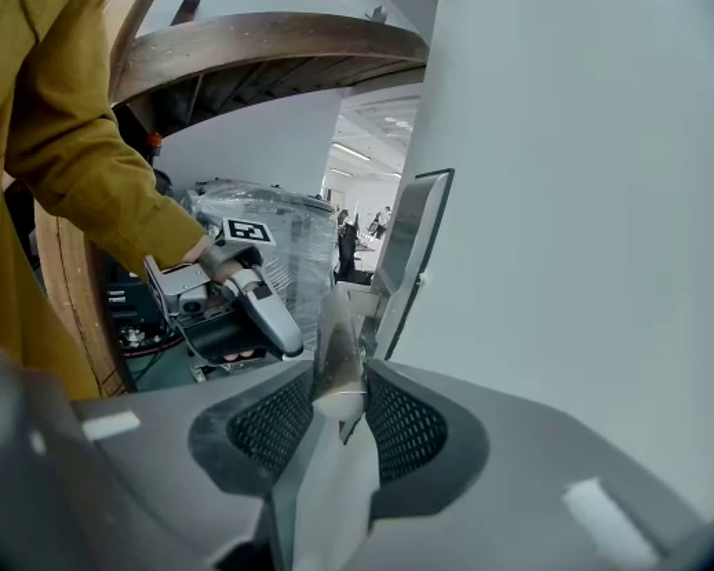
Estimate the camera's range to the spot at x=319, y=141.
~1943 mm

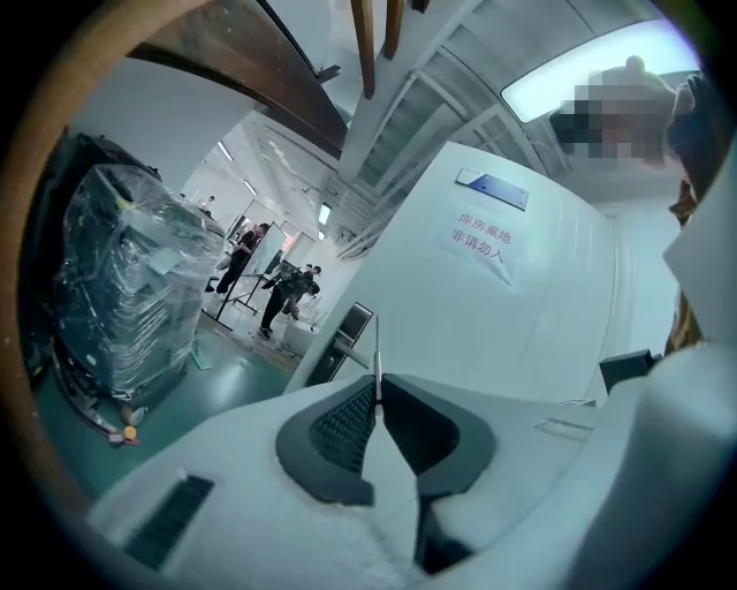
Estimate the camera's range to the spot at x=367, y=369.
~481 mm

